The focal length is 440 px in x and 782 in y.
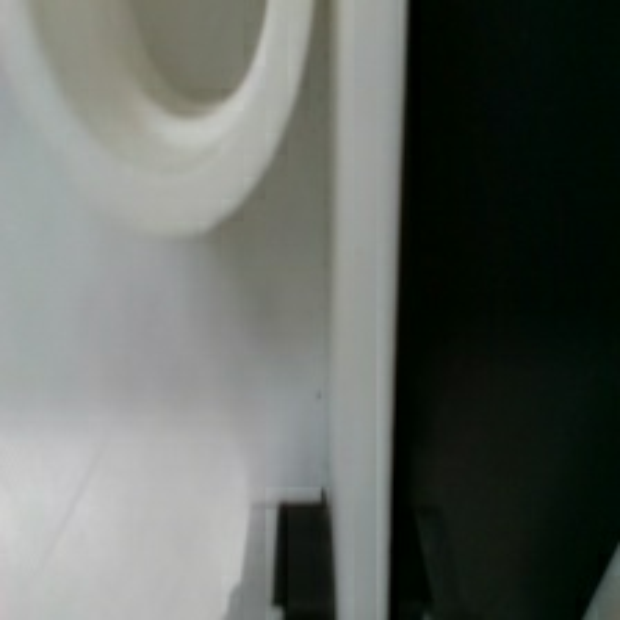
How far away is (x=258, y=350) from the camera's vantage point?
103 mm

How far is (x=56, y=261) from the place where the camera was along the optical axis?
99mm

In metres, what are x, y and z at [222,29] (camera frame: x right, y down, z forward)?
(-0.019, -0.031, 0.089)

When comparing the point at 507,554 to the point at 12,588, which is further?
the point at 12,588

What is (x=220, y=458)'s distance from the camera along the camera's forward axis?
0.353ft

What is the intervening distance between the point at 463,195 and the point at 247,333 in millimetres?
51

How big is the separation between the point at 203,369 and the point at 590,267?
0.268ft

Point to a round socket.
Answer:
[195,112]

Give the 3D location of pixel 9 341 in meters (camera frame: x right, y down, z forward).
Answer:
(-0.072, 0.005, 0.103)

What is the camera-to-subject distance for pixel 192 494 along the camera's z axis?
109mm

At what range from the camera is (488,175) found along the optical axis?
0.078 metres

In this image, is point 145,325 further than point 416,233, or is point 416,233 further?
point 145,325

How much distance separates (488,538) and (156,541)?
80 mm

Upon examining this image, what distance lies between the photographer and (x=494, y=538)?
9.2 cm

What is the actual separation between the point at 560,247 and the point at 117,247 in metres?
0.091

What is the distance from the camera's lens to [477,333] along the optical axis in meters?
0.084

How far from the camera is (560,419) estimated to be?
0.284 ft
